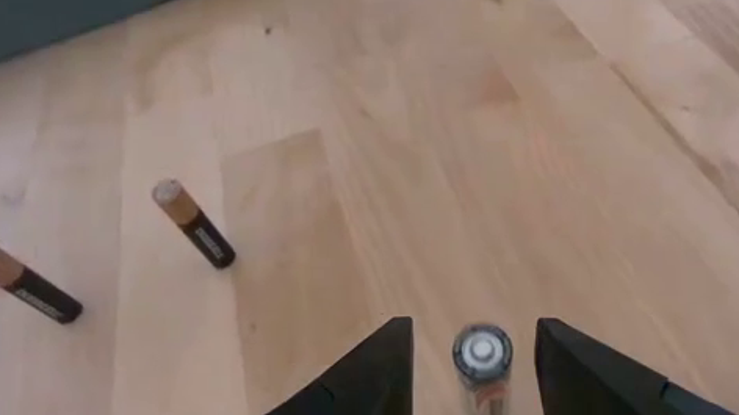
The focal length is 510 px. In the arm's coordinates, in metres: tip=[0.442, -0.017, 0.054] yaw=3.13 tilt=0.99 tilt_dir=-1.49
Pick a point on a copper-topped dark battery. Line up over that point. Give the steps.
Copper-topped dark battery: pixel (171, 196)
Spot straight below the gripper: (487, 358)
Gap right in the picture ≈ -0.101 m
Gap up in the picture ≈ 0.063 m
Picture right, in the arm's axes = (cos(yaw), sin(yaw)) = (cos(3.13), sin(3.13)) = (-1.000, 0.012)
Picture up, in the arm's axes = (-sin(yaw), cos(yaw)) = (-0.012, -1.000)
Move = gap right × picture right + gap up × picture up = -0.101 × (-1.000, 0.012) + 0.063 × (-0.012, -1.000) = (0.100, -0.064) m
New position = tip + move = (0.442, -0.017) + (0.100, -0.064) = (0.542, -0.081) m
Distance to move = √(0.100² + (-0.064)²) = 0.119 m
Lined up before the move (within 0.02 m)? 0.119 ≥ 0.02, so no
